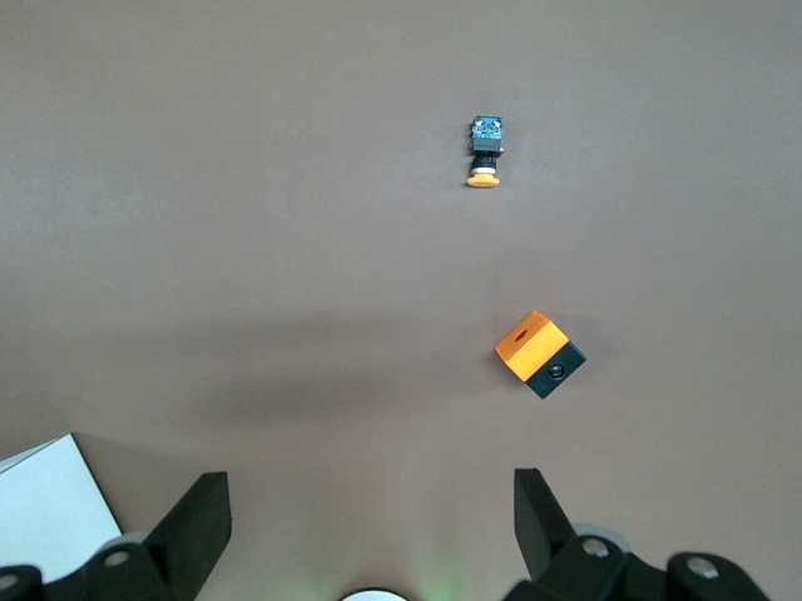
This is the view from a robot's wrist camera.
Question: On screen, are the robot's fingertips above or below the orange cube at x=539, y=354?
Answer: below

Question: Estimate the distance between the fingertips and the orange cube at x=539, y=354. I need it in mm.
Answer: 430

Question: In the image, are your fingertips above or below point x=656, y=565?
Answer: above

